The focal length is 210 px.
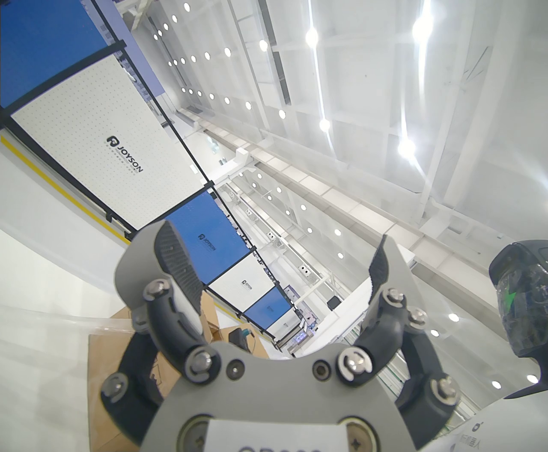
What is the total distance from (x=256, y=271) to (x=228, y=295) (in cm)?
70.7

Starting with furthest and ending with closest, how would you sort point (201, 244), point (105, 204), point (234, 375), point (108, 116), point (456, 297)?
point (456, 297)
point (201, 244)
point (105, 204)
point (108, 116)
point (234, 375)

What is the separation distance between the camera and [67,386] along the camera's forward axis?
0.310m

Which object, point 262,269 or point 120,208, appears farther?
point 262,269

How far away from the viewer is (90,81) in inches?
59.87

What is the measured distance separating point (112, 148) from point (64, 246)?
99.7 cm

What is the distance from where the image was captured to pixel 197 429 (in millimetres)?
49

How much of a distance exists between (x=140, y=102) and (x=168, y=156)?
1.739ft

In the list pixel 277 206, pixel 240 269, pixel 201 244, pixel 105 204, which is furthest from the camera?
pixel 277 206

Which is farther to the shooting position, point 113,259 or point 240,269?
point 240,269

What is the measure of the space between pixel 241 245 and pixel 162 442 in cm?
343.3

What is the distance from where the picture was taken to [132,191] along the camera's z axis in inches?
83.22

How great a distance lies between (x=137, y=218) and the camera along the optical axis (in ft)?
7.471

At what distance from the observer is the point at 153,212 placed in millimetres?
2353

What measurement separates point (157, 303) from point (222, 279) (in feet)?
12.346

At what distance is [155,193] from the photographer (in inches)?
88.83

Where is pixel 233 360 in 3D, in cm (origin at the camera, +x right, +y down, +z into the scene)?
(-1.5, 4.2, 6.3)

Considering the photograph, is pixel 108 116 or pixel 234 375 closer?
pixel 234 375

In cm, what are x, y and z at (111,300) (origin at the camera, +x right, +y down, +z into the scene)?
(-46.7, 20.8, 54.5)

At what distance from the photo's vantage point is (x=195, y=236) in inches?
111.70

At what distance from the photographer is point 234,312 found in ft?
14.007

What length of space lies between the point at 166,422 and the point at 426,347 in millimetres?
84

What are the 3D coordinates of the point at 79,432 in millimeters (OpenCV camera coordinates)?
(-315, 325, 276)
